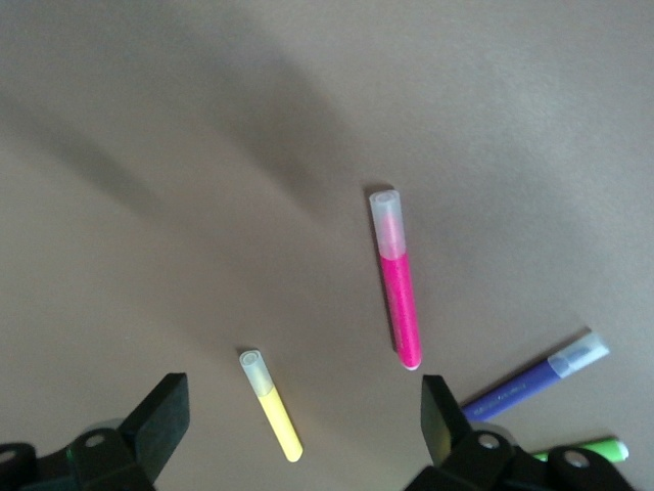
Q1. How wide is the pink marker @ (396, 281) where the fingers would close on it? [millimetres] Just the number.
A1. 16

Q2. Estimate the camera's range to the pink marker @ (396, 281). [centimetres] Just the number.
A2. 23

